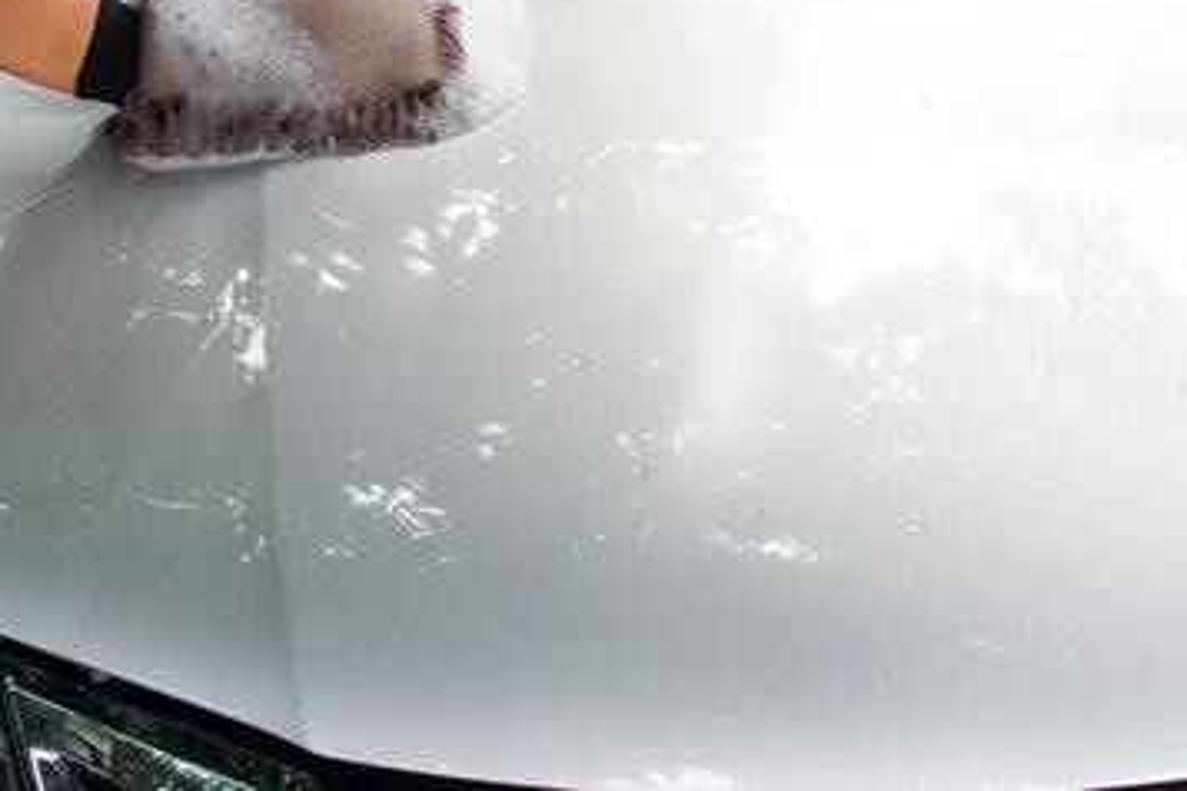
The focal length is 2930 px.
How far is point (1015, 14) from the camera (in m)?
2.18
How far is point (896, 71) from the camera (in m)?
2.12
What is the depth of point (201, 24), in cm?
208.4
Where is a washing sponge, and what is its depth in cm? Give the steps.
Location: (290, 58)
Endpoints: (141, 71), (460, 44)
Span in the image = √((460 − 141)² + (71 − 44)²) = 320 px
Actual span ≈ 22.7 cm
Distance from the camera = focal length × actual span ÷ span in the image = 2930 × 22.7 ÷ 320 = 207.8 cm
